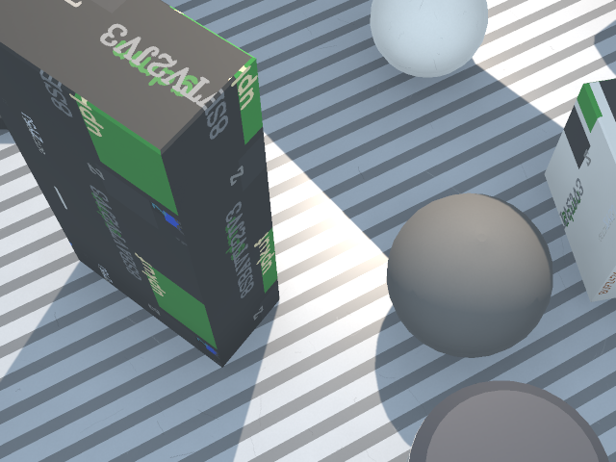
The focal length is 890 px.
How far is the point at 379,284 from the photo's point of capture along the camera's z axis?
399 mm

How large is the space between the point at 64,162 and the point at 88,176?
0.040 ft

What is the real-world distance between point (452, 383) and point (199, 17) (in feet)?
0.764

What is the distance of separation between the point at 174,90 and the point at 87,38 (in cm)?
3.1

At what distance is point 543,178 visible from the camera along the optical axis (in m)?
0.424

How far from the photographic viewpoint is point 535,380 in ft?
1.240

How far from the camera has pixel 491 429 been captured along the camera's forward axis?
233mm

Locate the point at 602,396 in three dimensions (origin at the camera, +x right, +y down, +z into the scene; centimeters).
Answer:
(12.3, 6.9, 37.4)

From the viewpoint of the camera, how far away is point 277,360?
0.383m

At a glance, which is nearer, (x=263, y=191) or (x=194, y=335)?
(x=263, y=191)

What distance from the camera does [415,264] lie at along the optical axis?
34.2 centimetres

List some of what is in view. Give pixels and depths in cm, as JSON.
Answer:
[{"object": "box", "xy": [147, 157], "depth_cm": 24.0}]

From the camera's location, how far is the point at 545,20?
468 mm

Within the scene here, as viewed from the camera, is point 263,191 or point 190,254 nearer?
point 190,254

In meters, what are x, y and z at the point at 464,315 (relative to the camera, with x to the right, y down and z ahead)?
(0.059, 0.032, 0.335)

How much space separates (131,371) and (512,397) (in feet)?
0.640

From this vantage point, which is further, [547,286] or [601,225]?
[601,225]

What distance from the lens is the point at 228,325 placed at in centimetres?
35.6
